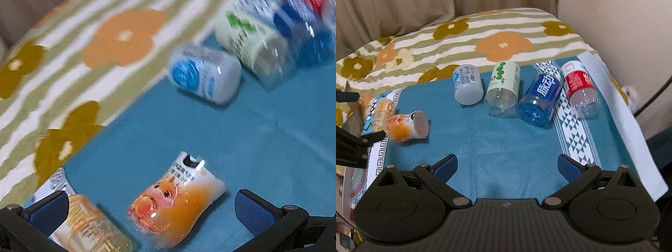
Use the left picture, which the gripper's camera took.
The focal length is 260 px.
The orange cartoon cup seen at (x=174, y=207) less wide than 3 cm?
[1] Yes [2] No
[2]
What is the direct line distance between the pale yellow cup seen at (x=91, y=231) and the orange cartoon cup seen at (x=174, y=207)?
[1] 5.6 cm [2] 8.3 cm [3] 3.8 cm [4] 12.4 cm
[2]
camera to the orange cartoon cup seen at (x=174, y=207) distance pls
[1] 21.3 cm [2] 41.3 cm
[1]
